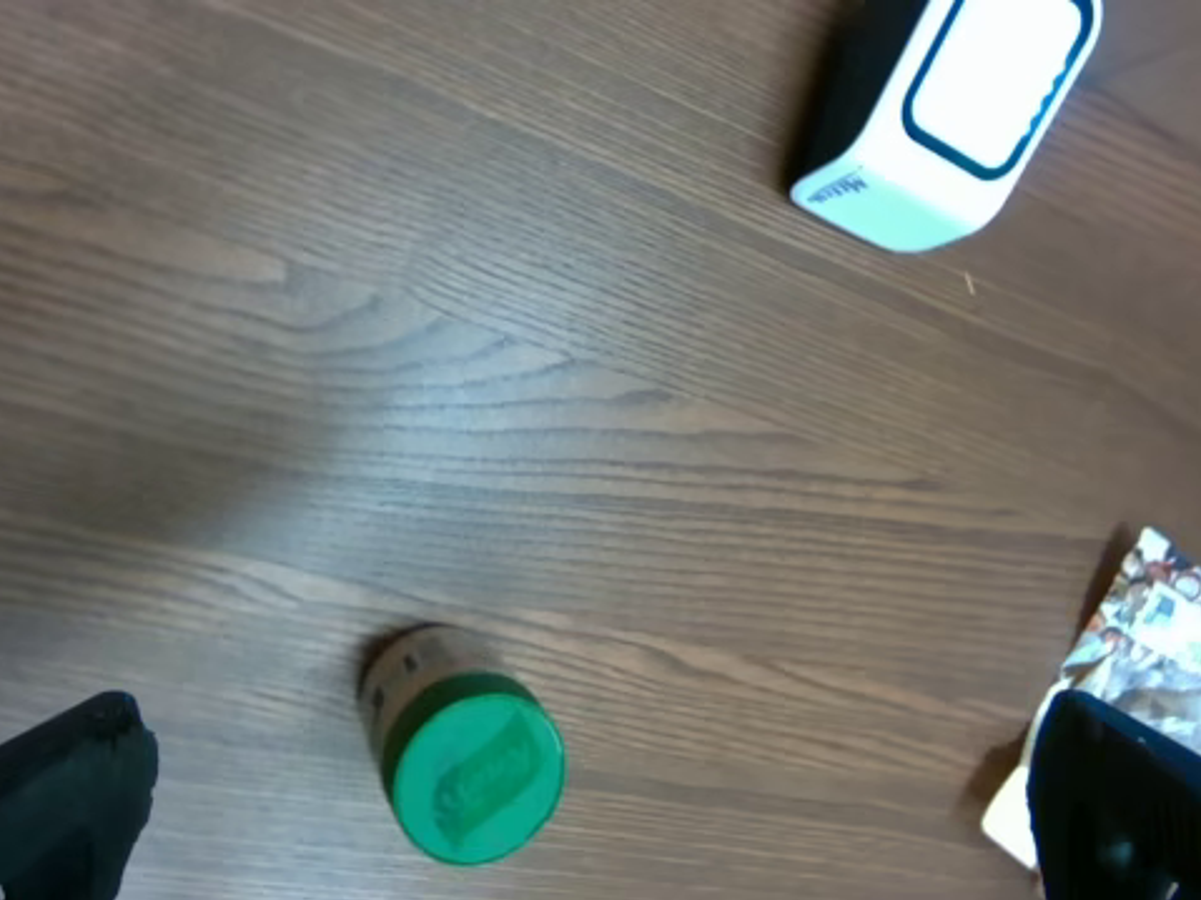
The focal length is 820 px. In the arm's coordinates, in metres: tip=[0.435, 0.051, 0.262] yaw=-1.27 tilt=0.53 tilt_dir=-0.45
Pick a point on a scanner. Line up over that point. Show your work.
Scanner: at (946, 101)
Spot straight below the gripper: (311, 482)
Offset right in the image ~ 0.262 m
Offset up in the image ~ 0.169 m
Image right, in the arm's axes = (cos(yaw), sin(yaw)) = (cos(-1.27), sin(-1.27)) = (0.296, -0.955)
Image up, in the arm's axes = (-sin(yaw), cos(yaw)) = (0.955, 0.296)
Move = offset right * image right + offset up * image up = 0.262 * (0.296, -0.955) + 0.169 * (0.955, 0.296) = (0.239, -0.200) m
Target = tip + move = (0.435, 0.051) + (0.239, -0.200) = (0.674, -0.149) m
Distance to move = sqrt(0.239**2 + (-0.200)**2) = 0.312 m
Already lined up (within 0.02 m)? 0.312 >= 0.02, so no
